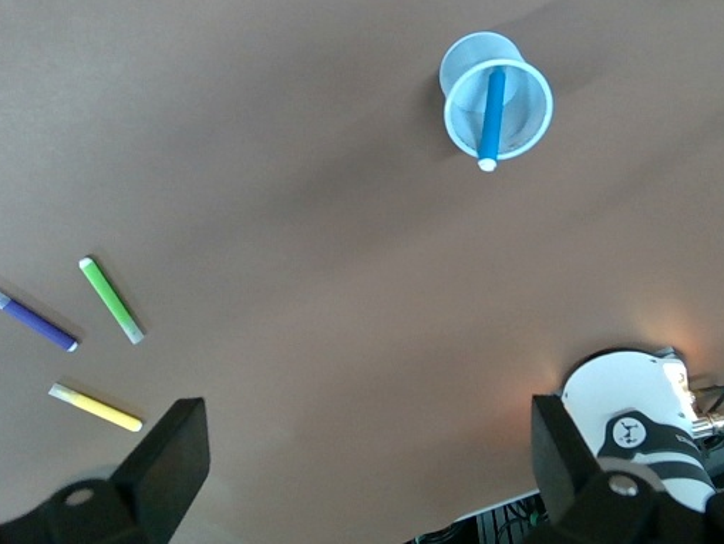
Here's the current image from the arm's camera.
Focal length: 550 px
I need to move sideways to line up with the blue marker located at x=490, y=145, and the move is 85 mm to the right.
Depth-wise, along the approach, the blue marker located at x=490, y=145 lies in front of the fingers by 317 mm.
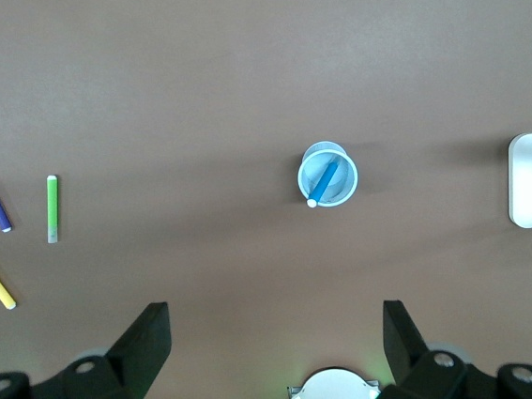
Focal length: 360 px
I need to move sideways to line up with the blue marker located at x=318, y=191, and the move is 42 mm to the right.
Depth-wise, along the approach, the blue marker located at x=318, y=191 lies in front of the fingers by 397 mm.
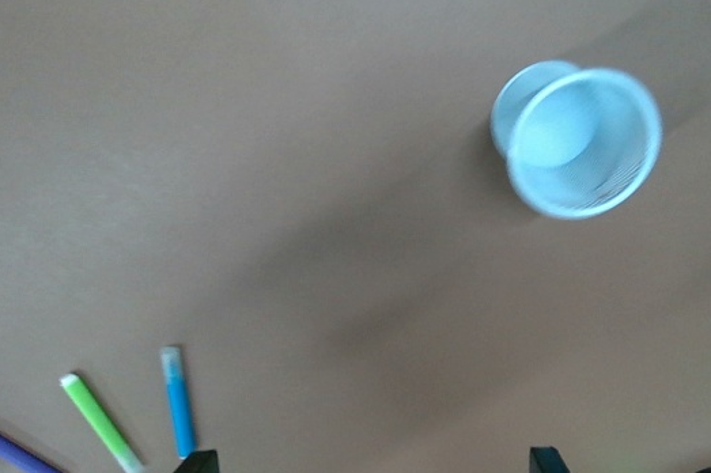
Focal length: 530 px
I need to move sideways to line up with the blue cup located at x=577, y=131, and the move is 141 mm to the right.
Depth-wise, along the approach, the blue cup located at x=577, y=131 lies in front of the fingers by 252 mm.
